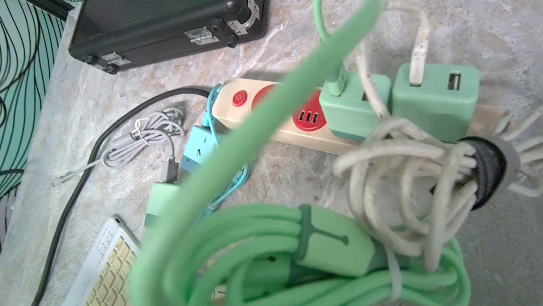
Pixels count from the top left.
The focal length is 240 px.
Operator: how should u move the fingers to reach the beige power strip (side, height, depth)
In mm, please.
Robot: left 61 millimetres, up 18 millimetres, forward 169 millimetres
